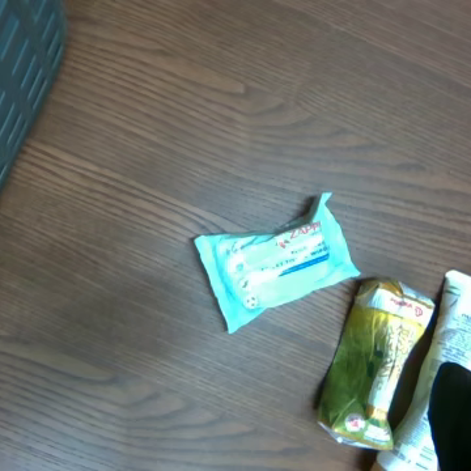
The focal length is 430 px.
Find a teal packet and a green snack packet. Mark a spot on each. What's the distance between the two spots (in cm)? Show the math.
Teal packet: at (267, 268), depth ≈ 34.9 cm
Green snack packet: at (391, 312), depth ≈ 34.4 cm
Difference in the image plane ≈ 10.7 cm
Depth difference = 34.9 - 34.4 = 0.5 cm
Distance = sqrt(difference in the image plane^2 + depth difference^2) = sqrt(10.7^2 + 0.5^2) = 10.7 cm
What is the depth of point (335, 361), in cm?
37.7
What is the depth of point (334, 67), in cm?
39.8
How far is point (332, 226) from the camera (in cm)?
36.2
